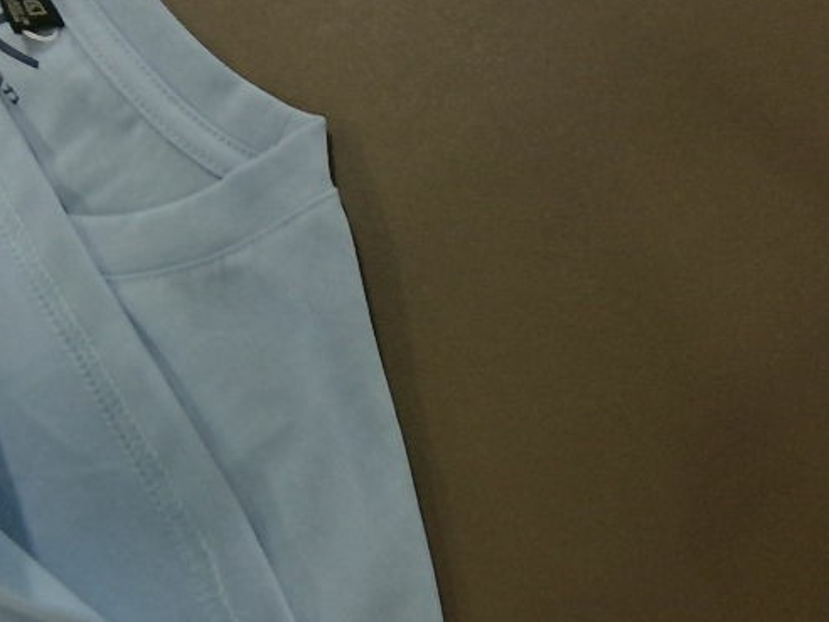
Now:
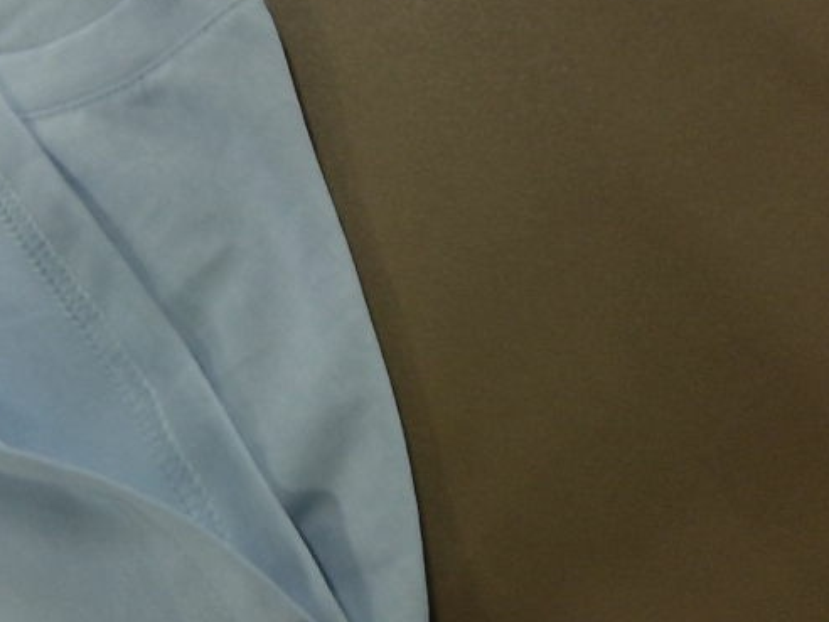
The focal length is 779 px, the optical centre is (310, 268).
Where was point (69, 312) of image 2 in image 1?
[138, 468]
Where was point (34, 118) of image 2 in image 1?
[118, 281]
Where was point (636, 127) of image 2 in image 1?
[680, 361]
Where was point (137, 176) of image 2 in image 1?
[210, 347]
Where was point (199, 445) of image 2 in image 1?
[251, 612]
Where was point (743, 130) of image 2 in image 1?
[781, 377]
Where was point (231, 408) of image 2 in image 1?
[283, 580]
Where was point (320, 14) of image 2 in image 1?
[391, 217]
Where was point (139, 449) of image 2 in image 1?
[193, 608]
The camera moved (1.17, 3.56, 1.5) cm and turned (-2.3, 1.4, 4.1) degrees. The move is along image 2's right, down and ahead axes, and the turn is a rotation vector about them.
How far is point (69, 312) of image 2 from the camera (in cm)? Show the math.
Same point in image 1: (138, 468)
Lens distortion: small
Corrected for the turn = (138, 468) rotated by (2.3, -1.4, -4.1) degrees = (133, 448)
Shift in y = 448 - 312 = 136 px
Pixels from centre = 448 - 268 = 180 px
Depth = (focal length · move down - pixels from centre · move ahead) / shift = (779 · 3.56 - 180 · 1.5) / 136 = (2773.24 - 270) / 136 = 2503.24 / 136 = 18.4 cm
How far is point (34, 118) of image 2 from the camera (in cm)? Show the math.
Same point in image 1: (118, 281)
Lens distortion: small
Corrected for the turn = (118, 281) rotated by (2.3, -1.4, -4.1) degrees = (98, 264)
Shift in y = 264 - 118 = 146 px
Pixels from centre = 264 - 268 = -4 px
Depth = (focal length · move down - pixels from centre · move ahead) / shift = (779 · 3.56 - (-4) · 1.5) / 146 = (2773.24 - (-6)) / 146 = 2779.24 / 146 = 19.0 cm
